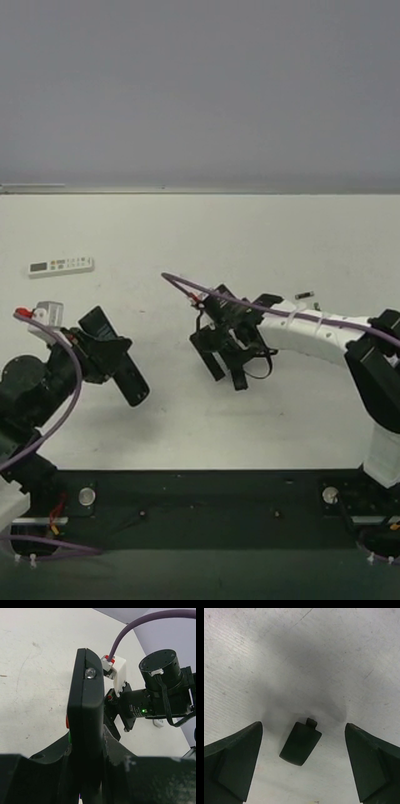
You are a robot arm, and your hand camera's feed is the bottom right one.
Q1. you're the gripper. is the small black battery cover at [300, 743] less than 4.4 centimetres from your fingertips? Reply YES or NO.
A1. YES

